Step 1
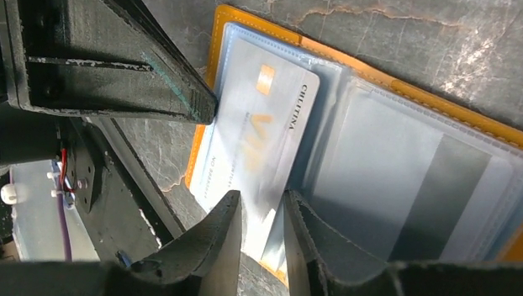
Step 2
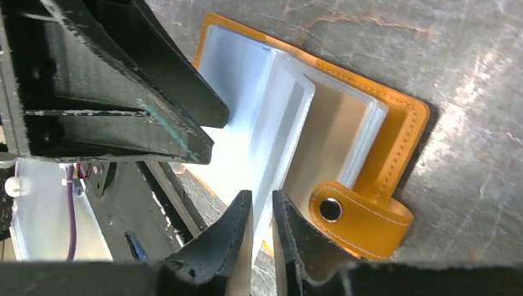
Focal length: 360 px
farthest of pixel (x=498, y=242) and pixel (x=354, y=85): pixel (x=354, y=85)
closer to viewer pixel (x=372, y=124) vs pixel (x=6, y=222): pixel (x=372, y=124)
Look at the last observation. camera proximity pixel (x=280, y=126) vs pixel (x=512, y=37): pixel (x=512, y=37)
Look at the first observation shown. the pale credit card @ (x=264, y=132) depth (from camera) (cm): 15.2
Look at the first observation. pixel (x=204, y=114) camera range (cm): 17.2
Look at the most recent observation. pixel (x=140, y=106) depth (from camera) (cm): 16.2
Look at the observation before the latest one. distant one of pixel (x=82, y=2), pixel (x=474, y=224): pixel (x=82, y=2)
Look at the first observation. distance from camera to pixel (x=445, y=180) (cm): 10.5
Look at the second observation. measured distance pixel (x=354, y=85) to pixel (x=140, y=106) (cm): 9.4
